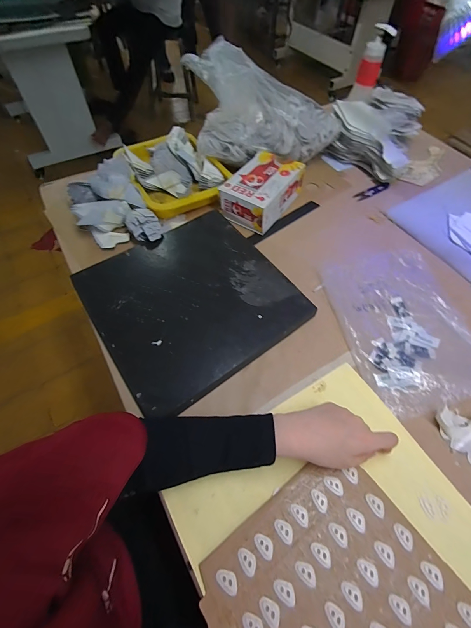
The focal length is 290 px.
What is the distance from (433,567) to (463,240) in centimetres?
55.5

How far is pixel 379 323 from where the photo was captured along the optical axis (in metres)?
0.485

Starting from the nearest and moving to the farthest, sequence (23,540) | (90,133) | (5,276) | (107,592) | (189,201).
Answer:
(23,540) → (107,592) → (189,201) → (5,276) → (90,133)

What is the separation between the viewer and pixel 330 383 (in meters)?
0.436

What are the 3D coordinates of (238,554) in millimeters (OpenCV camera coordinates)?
(4, 267, 326)

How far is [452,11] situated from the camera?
41.8 centimetres

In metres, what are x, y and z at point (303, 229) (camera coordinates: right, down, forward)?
(0.141, -0.174, 0.604)

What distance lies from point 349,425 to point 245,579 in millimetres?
201

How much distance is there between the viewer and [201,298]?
1.579 feet

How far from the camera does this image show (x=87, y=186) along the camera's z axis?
547 mm

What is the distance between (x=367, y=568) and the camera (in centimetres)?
31.9

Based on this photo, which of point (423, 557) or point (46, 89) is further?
point (46, 89)

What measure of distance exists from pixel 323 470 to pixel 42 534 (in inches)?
12.17

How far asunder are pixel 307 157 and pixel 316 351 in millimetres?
458

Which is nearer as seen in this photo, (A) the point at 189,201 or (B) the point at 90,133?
(A) the point at 189,201

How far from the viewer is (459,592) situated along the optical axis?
311 mm

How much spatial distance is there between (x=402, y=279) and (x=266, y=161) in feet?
1.157

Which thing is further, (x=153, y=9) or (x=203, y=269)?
(x=153, y=9)

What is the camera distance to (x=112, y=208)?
546 mm

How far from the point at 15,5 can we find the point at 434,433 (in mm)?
1974

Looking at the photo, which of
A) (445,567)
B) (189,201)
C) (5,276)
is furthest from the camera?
(5,276)

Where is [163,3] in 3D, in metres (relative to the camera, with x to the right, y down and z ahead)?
(-0.389, -1.664, 1.571)

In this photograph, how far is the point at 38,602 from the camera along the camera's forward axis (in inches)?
5.81
